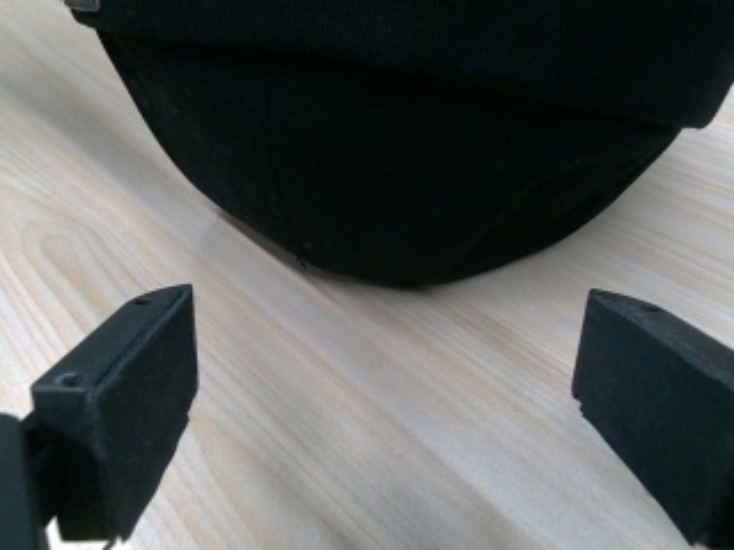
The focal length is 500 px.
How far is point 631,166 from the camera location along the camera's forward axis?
5.66 inches

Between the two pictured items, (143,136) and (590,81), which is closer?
(590,81)

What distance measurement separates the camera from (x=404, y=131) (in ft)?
0.361

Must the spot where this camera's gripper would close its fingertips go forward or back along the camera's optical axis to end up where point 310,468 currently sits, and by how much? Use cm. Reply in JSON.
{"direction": "forward", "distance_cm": 1.8}

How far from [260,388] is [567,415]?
87 millimetres

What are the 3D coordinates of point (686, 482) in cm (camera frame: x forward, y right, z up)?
(7.5, 4.6, -3.0)

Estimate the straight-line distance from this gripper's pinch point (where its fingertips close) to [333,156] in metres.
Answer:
0.035

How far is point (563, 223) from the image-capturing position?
167 millimetres

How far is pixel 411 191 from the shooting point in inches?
4.87

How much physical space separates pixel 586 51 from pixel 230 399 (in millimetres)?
124

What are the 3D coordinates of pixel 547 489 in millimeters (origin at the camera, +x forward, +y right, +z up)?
(128, 45, -54)

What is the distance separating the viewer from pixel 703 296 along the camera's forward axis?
0.170m

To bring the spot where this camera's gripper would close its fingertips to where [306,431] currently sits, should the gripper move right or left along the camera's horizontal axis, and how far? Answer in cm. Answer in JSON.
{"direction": "left", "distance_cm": 1.9}

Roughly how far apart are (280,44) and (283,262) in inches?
3.65

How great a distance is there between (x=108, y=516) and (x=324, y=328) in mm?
104

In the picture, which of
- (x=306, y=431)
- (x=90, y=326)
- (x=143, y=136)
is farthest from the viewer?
(x=143, y=136)

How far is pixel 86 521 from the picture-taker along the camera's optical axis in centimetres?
5.9

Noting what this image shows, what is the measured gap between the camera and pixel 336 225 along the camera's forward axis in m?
0.136

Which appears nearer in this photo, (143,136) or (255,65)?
(255,65)

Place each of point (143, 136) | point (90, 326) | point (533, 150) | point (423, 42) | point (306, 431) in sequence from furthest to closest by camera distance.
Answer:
point (143, 136), point (90, 326), point (306, 431), point (533, 150), point (423, 42)

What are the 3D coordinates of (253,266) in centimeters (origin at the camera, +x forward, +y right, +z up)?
(17.9, -4.1, 0.3)

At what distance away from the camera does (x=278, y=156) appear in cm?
11.9

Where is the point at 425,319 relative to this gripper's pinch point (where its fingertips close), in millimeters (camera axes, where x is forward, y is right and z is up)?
(50, 17, -8)

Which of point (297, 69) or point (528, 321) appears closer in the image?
point (297, 69)

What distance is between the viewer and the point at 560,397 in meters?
0.145

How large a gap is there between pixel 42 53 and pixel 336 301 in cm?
27.6

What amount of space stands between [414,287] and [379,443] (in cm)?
5.6
